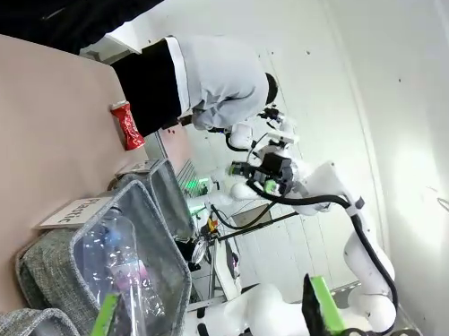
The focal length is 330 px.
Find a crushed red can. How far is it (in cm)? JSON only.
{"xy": [121, 108], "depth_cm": 77.0}
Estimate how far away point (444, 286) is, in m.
2.490
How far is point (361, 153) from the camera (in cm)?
315.1
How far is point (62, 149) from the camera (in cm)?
50.8
